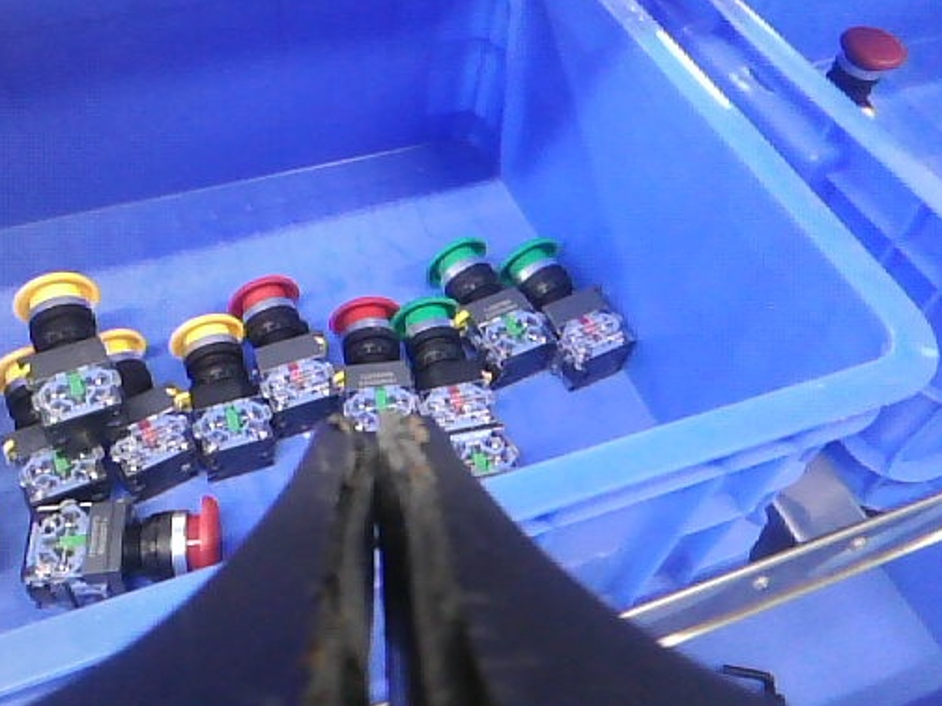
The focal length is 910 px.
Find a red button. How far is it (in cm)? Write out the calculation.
Position in the image: (870, 49)
Endpoints: (842, 48), (905, 48)
Size in pixels = 905 − 842 = 63 px
Physical size ≈ 3.9 cm
Distance from the camera = focal length × physical size / size in pixels = 910 × 3.9 / 63 = 56.3 cm
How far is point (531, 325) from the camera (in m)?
0.465
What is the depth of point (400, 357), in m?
0.459
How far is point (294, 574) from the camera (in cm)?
8.1
